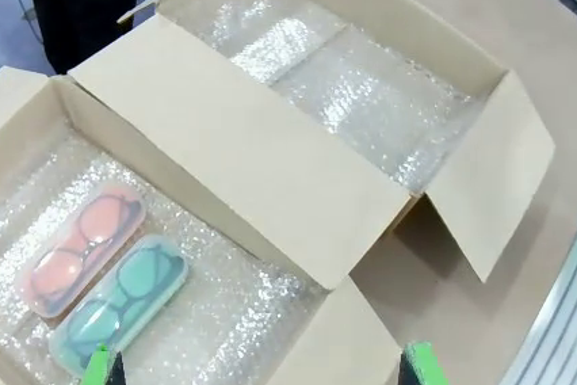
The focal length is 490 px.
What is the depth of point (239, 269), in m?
0.509
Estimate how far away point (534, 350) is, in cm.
64.5
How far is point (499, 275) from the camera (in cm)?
52.6
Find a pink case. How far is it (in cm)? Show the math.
Position in the image: (81, 248)
Edge pixels: (32, 310), (129, 196)
Apparent size = sqrt((129 - 32)^2 + (310 - 196)^2) = 150 px
True size ≈ 16.2 cm
Depth = focal length * true size / apparent size = 490 * 16.2 / 150 = 52.9 cm
